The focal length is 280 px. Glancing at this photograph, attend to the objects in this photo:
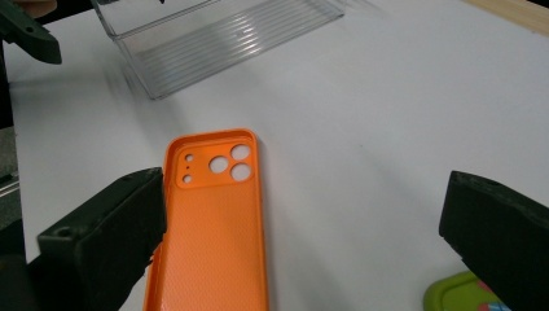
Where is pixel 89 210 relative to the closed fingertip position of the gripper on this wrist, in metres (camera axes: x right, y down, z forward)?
(-0.047, 0.005, -0.054)

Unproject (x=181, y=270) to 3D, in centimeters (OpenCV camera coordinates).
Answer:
(-6.2, 7.7, 18.8)

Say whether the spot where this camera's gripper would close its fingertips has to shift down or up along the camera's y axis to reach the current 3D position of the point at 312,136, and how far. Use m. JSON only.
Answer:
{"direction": "up", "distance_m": 0.022}

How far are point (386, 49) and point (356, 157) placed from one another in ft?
0.477

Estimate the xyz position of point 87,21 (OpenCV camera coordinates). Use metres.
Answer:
(-0.270, -0.193, 0.402)

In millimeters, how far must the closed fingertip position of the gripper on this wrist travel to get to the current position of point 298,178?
108

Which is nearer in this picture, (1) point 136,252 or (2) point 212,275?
(1) point 136,252

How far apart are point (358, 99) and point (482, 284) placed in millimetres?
168

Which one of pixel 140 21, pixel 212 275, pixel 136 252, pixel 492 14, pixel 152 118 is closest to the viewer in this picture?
pixel 136 252

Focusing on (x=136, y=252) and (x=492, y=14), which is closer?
(x=136, y=252)

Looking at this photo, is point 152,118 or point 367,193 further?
point 152,118

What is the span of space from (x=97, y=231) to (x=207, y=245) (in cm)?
15.1

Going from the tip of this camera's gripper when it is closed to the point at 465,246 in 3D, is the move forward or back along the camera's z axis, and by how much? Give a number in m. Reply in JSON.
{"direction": "back", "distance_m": 0.032}

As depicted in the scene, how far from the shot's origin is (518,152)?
0.213m

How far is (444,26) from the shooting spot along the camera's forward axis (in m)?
0.310

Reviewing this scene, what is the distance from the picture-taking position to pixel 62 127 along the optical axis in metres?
0.281

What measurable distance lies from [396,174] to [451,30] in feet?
0.668

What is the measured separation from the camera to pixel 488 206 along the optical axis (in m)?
0.072

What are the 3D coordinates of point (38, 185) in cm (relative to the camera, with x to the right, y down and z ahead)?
(-20.6, 2.7, 24.3)

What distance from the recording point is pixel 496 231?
0.070m

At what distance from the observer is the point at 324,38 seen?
1.057 feet

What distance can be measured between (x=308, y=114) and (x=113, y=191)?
8.20 inches

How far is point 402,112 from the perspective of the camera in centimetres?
24.7

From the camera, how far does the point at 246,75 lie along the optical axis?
0.297m

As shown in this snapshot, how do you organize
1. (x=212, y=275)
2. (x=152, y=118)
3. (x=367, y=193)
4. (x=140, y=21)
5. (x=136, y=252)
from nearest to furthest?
(x=136, y=252) < (x=212, y=275) < (x=367, y=193) < (x=152, y=118) < (x=140, y=21)

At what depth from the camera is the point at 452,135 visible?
0.747 feet

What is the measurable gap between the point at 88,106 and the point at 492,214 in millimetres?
343
